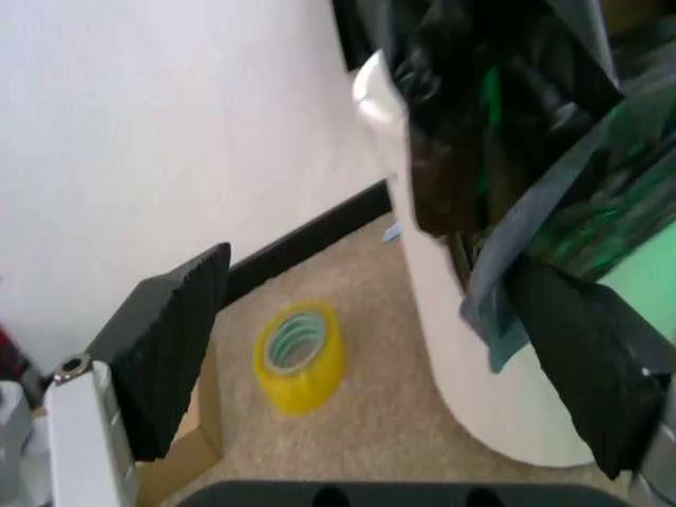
Q: The yellow tape roll — how wide is it in reality? (Unit: cm) Round it.
A: 11
